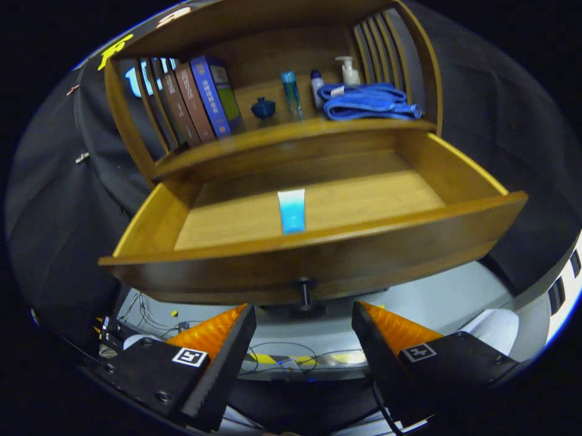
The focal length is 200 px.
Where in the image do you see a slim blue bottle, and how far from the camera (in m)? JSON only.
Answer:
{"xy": [291, 92], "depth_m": 0.427}

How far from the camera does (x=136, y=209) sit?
1.063 meters

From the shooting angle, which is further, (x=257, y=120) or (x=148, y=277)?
(x=257, y=120)

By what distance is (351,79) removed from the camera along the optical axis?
392 mm

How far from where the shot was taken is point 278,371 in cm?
67.7

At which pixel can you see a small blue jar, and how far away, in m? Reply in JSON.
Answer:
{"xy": [263, 108], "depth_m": 0.437}

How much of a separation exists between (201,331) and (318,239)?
3.95 inches

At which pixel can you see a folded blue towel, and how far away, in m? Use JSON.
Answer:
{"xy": [367, 100], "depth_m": 0.279}

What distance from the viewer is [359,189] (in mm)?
341

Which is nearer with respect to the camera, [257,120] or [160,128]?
[160,128]

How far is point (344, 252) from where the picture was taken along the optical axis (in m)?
0.142

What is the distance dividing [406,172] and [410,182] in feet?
0.128

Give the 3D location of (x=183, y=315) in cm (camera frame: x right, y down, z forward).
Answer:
(-63.4, 63.6, 92.4)

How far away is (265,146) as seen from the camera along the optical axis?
300mm

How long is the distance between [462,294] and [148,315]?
72.32 inches

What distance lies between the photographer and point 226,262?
14.8cm

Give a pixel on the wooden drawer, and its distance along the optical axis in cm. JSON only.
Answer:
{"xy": [329, 266], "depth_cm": 15.5}

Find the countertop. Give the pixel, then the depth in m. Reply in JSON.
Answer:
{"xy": [298, 134], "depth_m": 0.298}

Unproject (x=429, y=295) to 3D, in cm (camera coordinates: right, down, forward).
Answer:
(65.6, 42.0, 73.5)

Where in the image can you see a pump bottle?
(349, 70)

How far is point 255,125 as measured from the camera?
0.434 metres

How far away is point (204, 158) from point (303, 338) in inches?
35.77

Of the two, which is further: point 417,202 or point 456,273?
point 456,273
